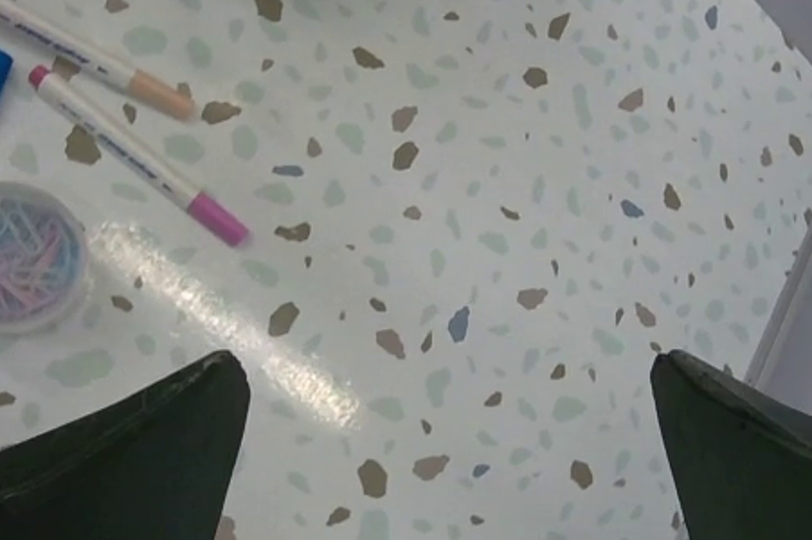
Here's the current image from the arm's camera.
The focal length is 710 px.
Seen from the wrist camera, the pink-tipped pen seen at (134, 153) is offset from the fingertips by 0.153 m to the left.
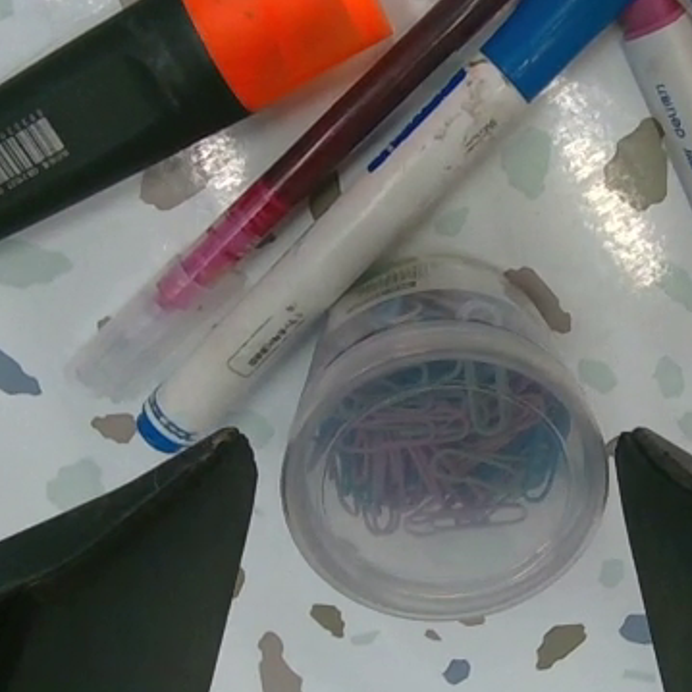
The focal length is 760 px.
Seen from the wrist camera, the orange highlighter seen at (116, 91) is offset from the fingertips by 0.060 m to the left.
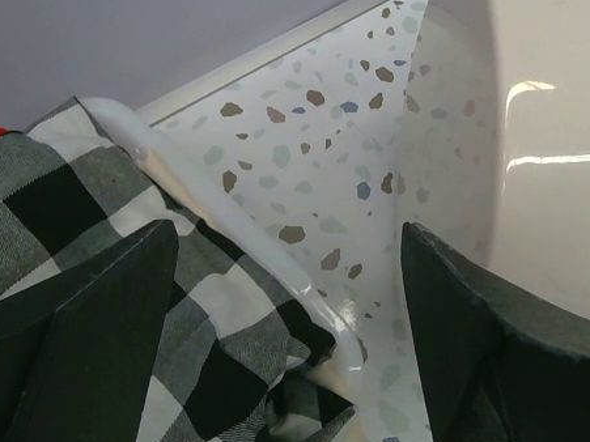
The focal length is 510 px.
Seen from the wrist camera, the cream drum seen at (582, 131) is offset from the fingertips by 0.108 m to the right.
